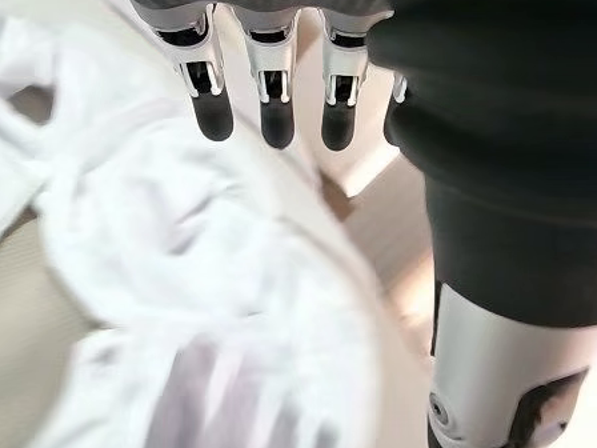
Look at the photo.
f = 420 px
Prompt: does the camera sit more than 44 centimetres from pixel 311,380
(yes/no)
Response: No.

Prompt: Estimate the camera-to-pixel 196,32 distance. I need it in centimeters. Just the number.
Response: 12.6

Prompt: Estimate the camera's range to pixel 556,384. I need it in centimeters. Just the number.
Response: 6.7

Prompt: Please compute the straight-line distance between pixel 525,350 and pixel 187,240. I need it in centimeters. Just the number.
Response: 21.2

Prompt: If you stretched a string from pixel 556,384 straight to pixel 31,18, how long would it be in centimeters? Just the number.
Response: 42.3

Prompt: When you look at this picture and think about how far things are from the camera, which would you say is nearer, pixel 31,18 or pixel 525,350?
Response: pixel 525,350

